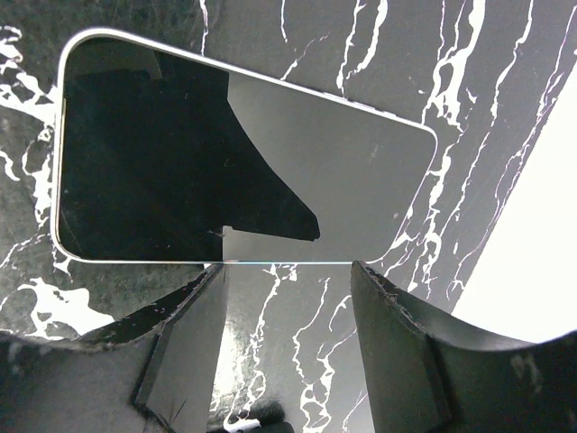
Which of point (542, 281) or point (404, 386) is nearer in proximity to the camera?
point (404, 386)

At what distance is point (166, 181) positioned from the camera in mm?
121

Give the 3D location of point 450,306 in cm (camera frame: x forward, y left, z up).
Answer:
(27.9, -12.6, -6.8)

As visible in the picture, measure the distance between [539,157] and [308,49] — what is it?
7.64 inches

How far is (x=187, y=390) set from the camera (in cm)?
9.2

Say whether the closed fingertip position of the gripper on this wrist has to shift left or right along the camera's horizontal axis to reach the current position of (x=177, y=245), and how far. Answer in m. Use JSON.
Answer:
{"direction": "left", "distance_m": 0.042}

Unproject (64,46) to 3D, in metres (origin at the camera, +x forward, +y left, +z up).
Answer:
(0.091, 0.059, 0.045)

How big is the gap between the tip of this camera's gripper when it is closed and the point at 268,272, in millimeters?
20

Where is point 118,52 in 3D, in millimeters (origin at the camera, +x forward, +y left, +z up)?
(97, 48, 46)

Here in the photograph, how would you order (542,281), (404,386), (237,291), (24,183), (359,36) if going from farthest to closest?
(542,281), (237,291), (359,36), (24,183), (404,386)

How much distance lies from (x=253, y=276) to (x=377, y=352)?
0.250ft

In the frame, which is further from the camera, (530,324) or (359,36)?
(530,324)

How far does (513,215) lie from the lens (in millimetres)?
254

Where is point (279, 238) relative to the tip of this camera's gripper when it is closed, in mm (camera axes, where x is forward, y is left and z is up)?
(10, 4, 11)

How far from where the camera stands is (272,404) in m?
0.227

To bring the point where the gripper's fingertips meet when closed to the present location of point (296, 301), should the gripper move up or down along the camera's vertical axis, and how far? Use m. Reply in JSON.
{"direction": "down", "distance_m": 0.023}

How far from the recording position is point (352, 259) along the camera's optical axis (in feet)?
0.626

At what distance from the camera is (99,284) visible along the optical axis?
0.422 ft

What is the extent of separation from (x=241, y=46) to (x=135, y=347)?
0.303 feet

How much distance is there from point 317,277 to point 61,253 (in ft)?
0.376

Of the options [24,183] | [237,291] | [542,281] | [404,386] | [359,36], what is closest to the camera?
[404,386]

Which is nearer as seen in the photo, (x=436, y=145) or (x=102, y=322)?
(x=102, y=322)

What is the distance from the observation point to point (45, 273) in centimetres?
11.7

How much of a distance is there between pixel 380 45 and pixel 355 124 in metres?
0.031

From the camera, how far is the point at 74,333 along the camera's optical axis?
13.4 centimetres

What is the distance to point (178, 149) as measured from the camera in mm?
118

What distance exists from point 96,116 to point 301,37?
7.0cm
